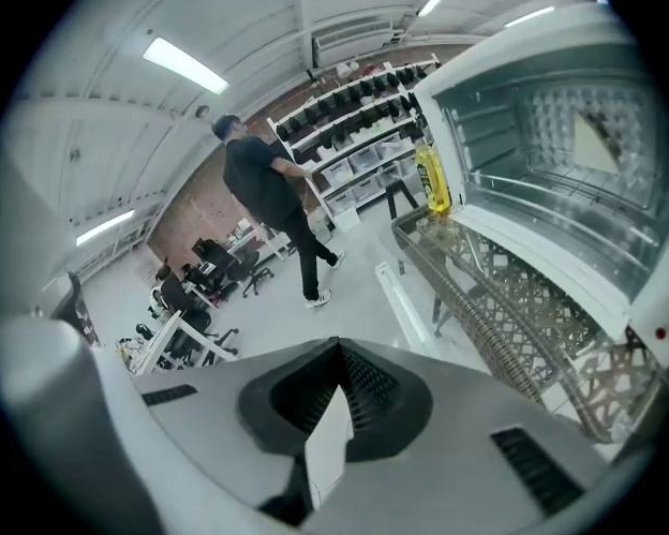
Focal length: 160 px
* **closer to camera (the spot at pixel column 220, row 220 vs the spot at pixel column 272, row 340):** the spot at pixel column 272, row 340
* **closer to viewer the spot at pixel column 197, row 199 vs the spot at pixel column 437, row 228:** the spot at pixel column 437, row 228
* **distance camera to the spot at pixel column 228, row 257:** 8.4ft
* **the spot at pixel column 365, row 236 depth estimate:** 6.5ft
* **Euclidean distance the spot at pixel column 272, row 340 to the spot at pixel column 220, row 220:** 10.0ft
